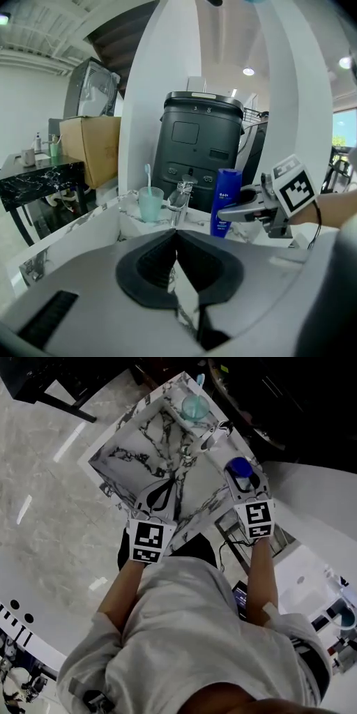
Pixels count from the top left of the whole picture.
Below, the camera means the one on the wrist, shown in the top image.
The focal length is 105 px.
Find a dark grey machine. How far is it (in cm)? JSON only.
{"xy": [202, 150], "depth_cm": 59.3}
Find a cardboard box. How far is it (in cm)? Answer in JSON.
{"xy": [91, 147], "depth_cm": 52.3}
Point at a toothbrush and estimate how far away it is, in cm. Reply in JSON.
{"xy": [147, 172], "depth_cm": 34.7}
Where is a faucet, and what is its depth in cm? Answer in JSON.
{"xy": [181, 199], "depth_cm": 24.0}
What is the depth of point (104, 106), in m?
1.08
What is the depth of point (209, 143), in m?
0.57
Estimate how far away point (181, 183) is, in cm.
26.5
